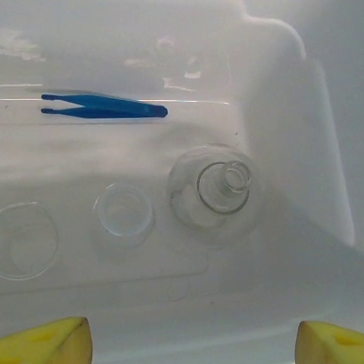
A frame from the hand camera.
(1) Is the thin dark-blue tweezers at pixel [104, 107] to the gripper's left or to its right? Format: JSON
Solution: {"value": "left"}
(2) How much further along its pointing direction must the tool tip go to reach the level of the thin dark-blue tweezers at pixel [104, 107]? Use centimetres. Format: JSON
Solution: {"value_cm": 25.1}
